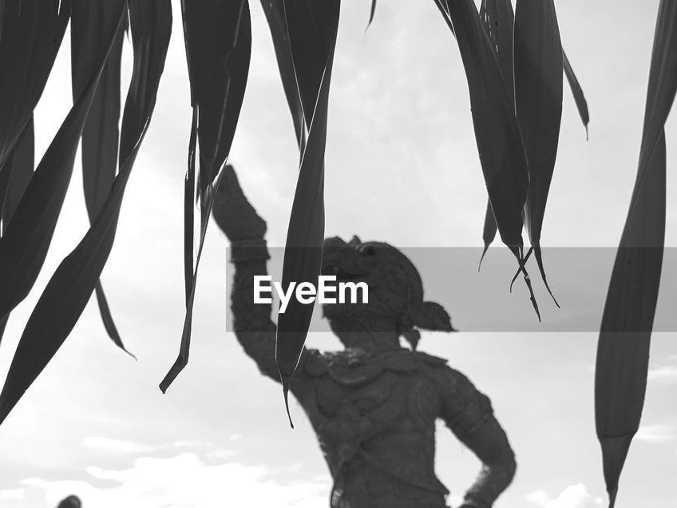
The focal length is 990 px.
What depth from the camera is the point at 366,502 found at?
14.8 ft

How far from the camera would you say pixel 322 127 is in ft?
3.15

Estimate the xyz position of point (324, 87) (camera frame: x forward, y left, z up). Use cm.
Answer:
(98, 1, 16)

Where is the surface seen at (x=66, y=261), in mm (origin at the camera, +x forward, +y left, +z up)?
(886, 240, -7)

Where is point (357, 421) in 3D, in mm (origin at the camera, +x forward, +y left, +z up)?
(4523, -86, -769)

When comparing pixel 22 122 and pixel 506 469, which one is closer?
pixel 22 122

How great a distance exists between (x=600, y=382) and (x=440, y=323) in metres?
4.36

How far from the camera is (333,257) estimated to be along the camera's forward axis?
4.89 meters

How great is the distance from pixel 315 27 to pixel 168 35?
162 mm

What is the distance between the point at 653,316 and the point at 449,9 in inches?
18.4

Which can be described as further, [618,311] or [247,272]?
[247,272]

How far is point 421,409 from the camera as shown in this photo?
15.2 ft

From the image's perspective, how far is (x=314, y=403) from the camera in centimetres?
464

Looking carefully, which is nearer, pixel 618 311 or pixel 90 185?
pixel 618 311

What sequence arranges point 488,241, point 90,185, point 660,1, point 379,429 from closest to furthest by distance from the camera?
point 660,1 → point 488,241 → point 90,185 → point 379,429

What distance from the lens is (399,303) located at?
495 centimetres

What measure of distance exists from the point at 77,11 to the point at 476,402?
3.96 m

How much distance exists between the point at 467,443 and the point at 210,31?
13.9 ft

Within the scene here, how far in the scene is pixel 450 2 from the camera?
1032 mm

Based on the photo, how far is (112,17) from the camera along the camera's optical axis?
1127 mm

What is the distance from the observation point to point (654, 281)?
27.2 inches

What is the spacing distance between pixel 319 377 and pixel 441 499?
2.68 feet

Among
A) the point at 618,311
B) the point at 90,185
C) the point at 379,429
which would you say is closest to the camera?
the point at 618,311
